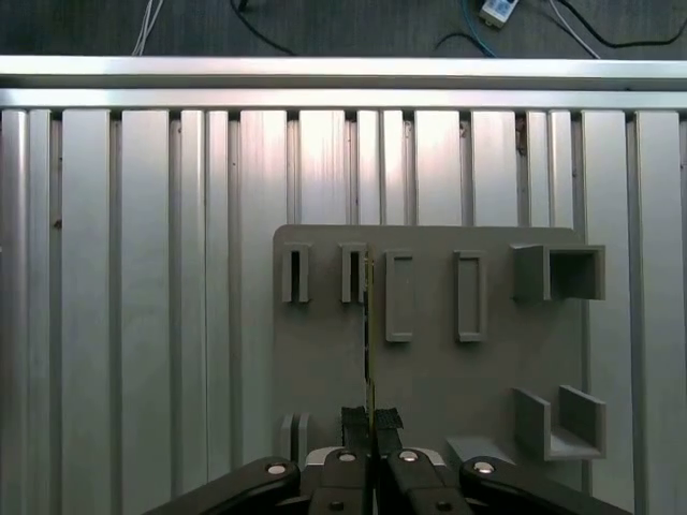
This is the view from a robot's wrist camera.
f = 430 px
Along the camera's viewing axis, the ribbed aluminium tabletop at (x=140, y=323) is 28.2cm out.
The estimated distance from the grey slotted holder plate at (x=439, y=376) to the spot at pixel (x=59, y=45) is 135.5cm.
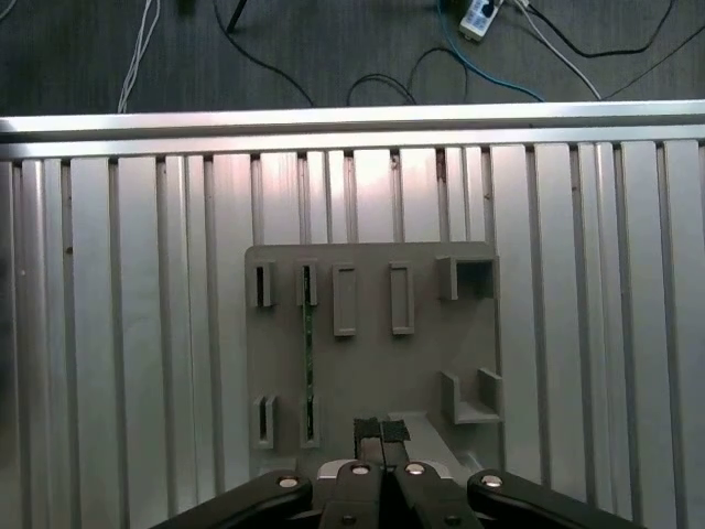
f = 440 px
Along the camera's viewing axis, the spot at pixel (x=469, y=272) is 36.5cm out.
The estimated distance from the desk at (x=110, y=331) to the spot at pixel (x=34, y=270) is 8.1cm.
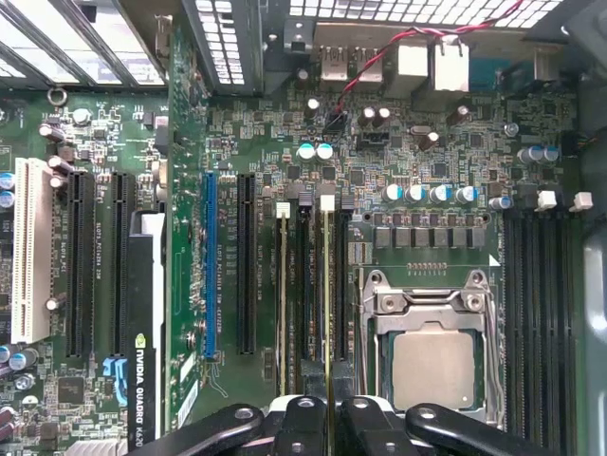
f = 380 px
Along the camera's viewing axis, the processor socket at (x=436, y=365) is 19.3cm out.
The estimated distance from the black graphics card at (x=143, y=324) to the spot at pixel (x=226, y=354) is 7.8cm.
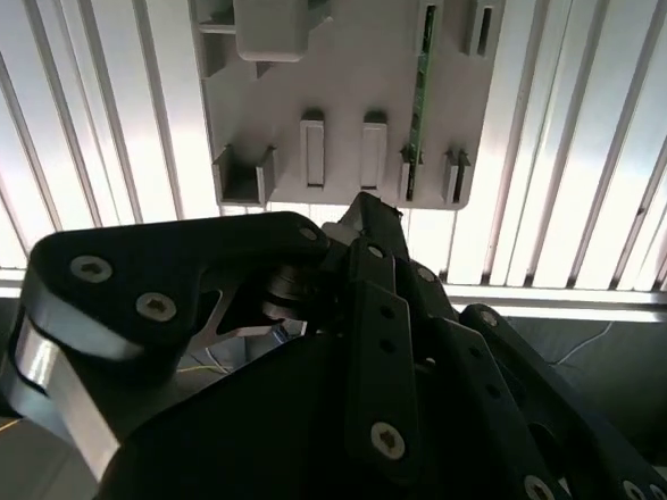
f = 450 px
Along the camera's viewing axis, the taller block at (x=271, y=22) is 18.4cm out.
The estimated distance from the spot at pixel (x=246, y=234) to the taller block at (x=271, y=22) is 12.1cm.
